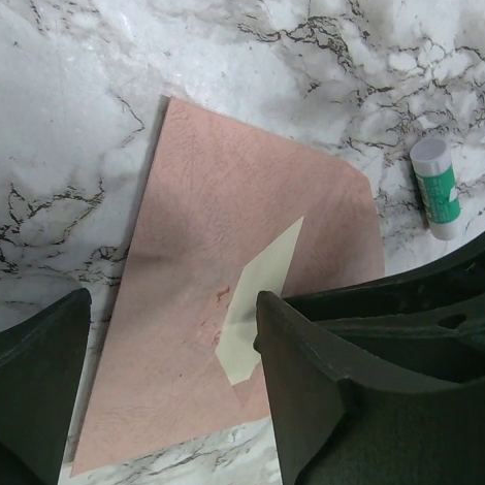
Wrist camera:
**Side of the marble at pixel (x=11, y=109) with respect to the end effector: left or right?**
left

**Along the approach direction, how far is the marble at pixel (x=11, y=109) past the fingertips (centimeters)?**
2.3

